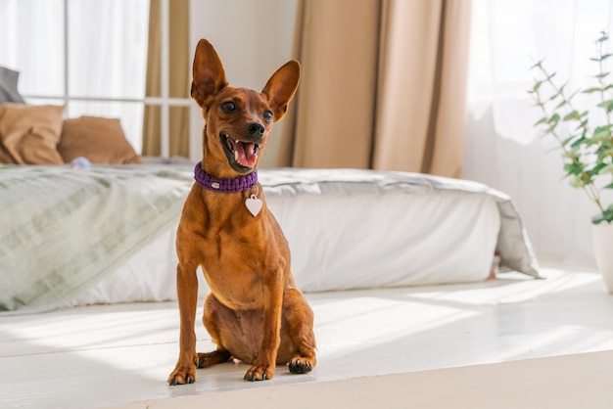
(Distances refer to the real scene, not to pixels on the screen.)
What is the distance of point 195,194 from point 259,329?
0.26 meters

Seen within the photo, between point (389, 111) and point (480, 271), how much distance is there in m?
1.45

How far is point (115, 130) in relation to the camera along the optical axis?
401 centimetres

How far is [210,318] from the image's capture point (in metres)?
1.39

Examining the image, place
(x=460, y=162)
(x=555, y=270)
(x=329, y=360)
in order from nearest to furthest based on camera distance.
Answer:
(x=329, y=360), (x=555, y=270), (x=460, y=162)

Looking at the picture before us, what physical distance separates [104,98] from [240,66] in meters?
0.97

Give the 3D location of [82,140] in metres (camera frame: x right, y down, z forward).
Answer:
(-1.09, -0.31, 3.81)

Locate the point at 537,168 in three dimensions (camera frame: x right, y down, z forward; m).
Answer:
(1.06, -0.16, 3.60)

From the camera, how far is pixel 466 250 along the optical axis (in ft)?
9.21

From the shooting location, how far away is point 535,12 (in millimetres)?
3453

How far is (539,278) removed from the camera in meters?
2.90

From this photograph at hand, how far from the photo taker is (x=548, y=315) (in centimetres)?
207

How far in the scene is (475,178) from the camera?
3.97 m

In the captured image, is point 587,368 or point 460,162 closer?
point 587,368

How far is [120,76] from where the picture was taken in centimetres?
472

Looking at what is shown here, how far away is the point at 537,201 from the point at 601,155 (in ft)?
3.85

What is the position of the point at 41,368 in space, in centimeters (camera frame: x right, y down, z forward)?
(-49, 30, 145)

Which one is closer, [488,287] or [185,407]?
[185,407]

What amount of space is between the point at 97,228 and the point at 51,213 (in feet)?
0.44

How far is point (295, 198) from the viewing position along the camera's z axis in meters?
2.52

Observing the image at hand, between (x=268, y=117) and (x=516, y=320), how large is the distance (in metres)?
1.04

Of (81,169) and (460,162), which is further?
(460,162)

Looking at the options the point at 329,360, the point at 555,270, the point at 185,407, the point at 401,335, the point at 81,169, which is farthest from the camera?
the point at 555,270
